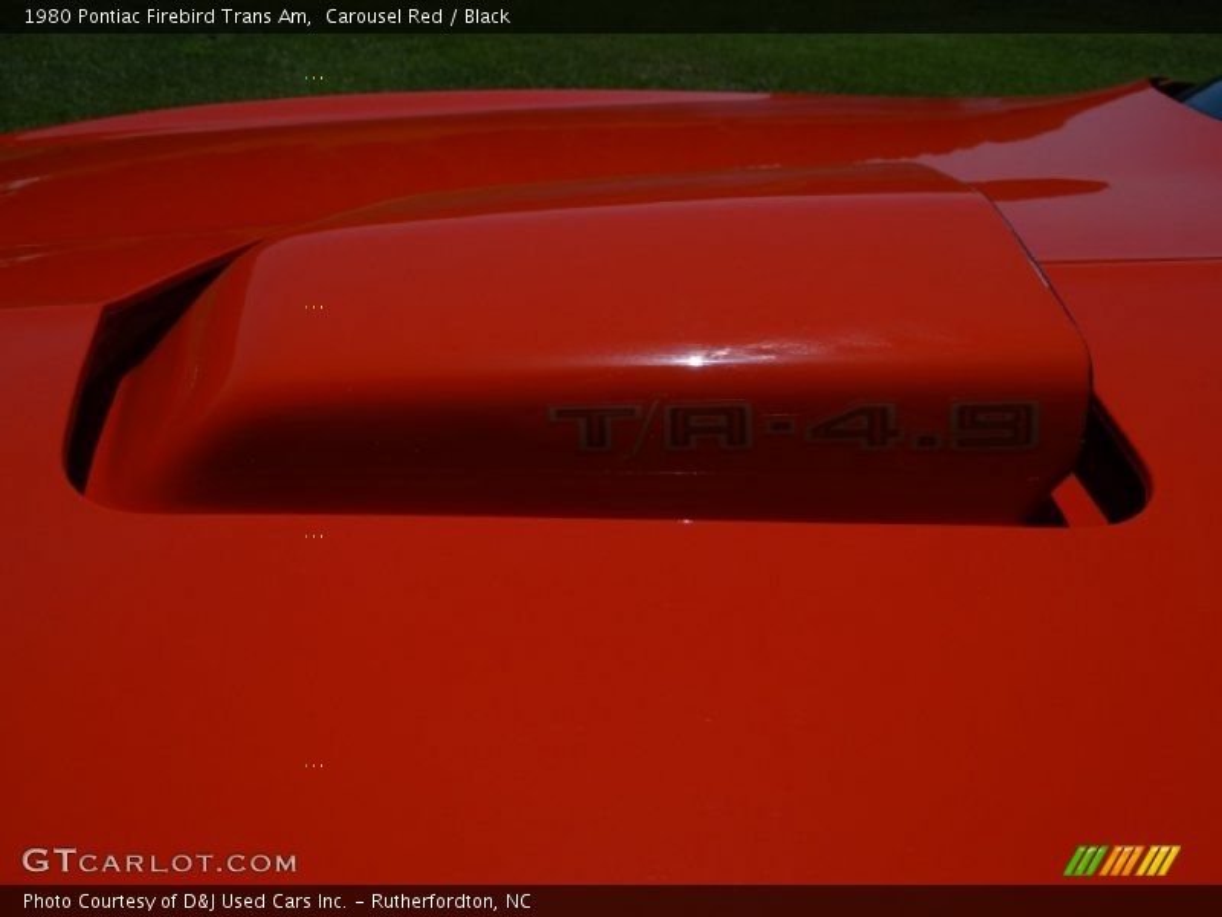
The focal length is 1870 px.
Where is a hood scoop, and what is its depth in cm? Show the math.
Location: (620, 358)
Opposite edges: (116, 396), (1079, 343)
Apparent size = sqrt((1079 - 116)**2 + (396 - 343)**2) = 964 px
Physical size ~ 52.8 cm
Distance = focal length * physical size / apparent size = 1870 * 52.8 / 964 = 102.4 cm
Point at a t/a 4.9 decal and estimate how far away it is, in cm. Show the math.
Location: (813, 433)
Opposite edges: (547, 414), (1037, 428)
Apparent size = sqrt((1037 - 547)**2 + (428 - 414)**2) = 490 px
Physical size ~ 26.6 cm
Distance = focal length * physical size / apparent size = 1870 * 26.6 / 490 = 101.5 cm
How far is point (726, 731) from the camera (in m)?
0.893
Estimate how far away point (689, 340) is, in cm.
101.9
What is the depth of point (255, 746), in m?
0.884
